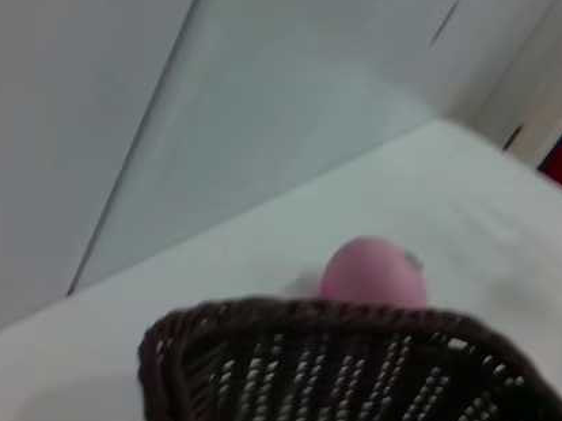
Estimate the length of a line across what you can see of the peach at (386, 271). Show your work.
Real size ≈ 5.7 cm
Edges: (327, 267), (423, 275)
Apparent size = √((423 - 327)² + (275 - 267)²) = 96 px
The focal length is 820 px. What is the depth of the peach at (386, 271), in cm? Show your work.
Depth = focal length · real size / apparent size = 820 · 5.7 / 96 = 48.7 cm
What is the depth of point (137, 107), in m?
0.384
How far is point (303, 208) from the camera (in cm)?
62.9
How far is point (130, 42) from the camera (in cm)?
34.8
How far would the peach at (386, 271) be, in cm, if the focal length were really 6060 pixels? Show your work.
Depth = focal length · real size / apparent size = 6060 · 5.7 / 96 = 359.8 cm
